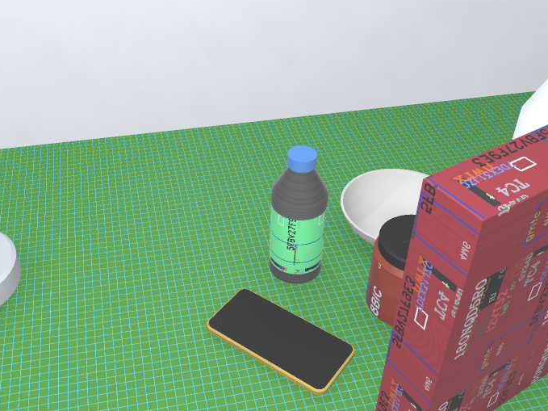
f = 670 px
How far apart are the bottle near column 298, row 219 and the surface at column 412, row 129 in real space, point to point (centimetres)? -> 39.0 centimeters
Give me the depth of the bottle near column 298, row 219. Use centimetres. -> 69.8 centimeters
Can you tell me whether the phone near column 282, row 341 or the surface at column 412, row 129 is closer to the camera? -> the phone near column 282, row 341
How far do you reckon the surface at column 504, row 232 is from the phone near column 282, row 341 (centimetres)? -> 30.4 centimeters
